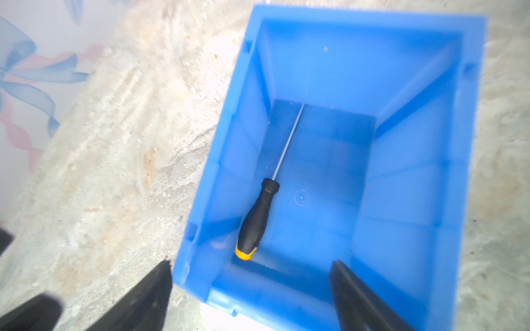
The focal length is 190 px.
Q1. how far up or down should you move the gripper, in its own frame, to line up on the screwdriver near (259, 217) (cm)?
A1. down: 6 cm

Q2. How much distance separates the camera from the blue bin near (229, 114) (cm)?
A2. roughly 14 cm

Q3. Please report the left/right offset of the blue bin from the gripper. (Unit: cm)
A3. left: 2 cm

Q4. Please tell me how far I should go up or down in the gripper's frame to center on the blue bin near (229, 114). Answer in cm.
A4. up: 6 cm

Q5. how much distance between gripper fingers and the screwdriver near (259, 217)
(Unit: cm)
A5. roughly 12 cm

